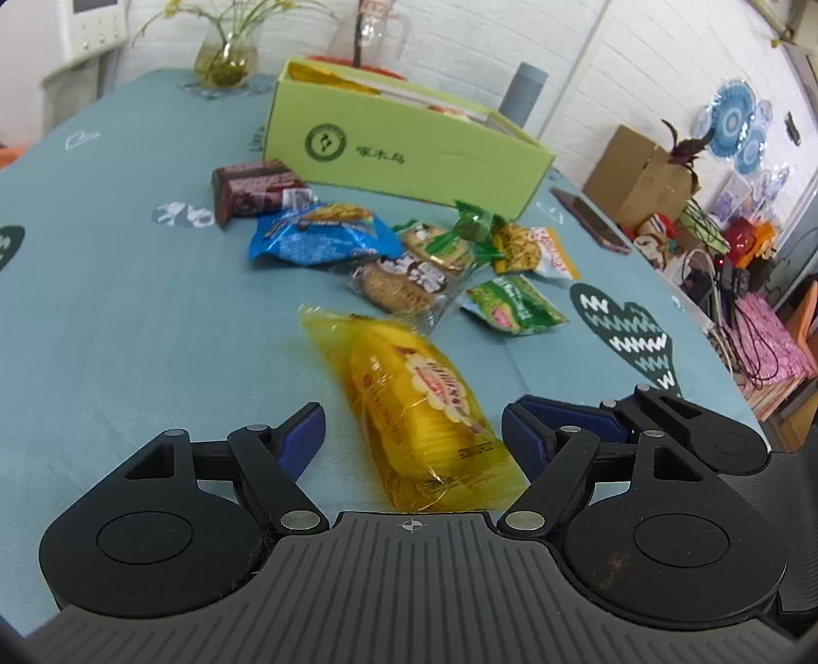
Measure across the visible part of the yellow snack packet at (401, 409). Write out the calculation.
Physical size ≈ 4.4 cm
Edges: (363, 434), (459, 374)
Apparent size = √((459 − 363)² + (434 − 374)²) = 113 px
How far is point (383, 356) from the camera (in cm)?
14.5
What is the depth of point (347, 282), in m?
0.240
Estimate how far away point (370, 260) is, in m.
0.232
